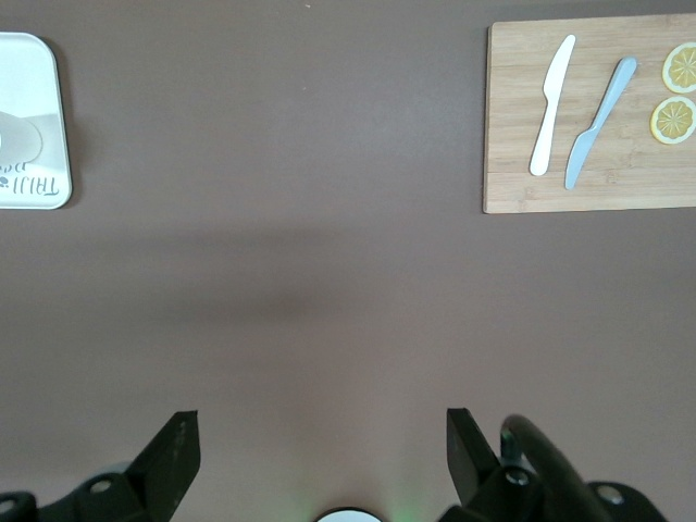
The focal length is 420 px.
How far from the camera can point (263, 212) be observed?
0.581 meters

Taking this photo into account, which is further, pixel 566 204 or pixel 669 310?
pixel 669 310

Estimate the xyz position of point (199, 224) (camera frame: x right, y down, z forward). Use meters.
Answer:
(-0.210, -0.053, 0.584)

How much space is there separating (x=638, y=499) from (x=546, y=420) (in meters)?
0.640

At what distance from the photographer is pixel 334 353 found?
627 mm

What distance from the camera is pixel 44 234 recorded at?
58.6cm

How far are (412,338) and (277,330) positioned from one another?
7.84 inches

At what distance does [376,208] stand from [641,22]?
40.5 centimetres

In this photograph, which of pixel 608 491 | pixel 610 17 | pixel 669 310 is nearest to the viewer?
pixel 608 491

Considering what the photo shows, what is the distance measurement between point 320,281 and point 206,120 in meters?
0.265

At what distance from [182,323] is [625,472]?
29.06 inches

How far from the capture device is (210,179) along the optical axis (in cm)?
57.1

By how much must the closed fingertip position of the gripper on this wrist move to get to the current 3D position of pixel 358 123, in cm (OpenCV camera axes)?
(2.1, -24.4, 39.2)

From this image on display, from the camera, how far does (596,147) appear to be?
0.559m

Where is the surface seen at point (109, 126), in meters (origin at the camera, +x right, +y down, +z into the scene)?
(-0.321, -0.181, 0.555)

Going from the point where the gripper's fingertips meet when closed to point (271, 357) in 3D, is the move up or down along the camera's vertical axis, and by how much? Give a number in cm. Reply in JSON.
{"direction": "down", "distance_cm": 8.1}

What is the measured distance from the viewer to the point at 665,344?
62.6 cm

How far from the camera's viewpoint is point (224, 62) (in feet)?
1.769

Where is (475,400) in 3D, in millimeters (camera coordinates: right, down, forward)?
(192, 212, 645)

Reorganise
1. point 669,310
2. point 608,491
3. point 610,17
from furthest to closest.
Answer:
point 669,310, point 610,17, point 608,491

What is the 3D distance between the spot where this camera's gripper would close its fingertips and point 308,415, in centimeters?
51.9

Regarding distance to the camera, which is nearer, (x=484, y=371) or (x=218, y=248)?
(x=218, y=248)

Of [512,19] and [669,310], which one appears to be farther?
[669,310]

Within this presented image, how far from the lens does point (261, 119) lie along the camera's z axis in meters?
0.554

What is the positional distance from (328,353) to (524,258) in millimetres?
315

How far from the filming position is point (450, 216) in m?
0.584

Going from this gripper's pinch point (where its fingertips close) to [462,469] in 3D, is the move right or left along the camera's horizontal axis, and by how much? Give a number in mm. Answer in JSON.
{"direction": "right", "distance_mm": 45}
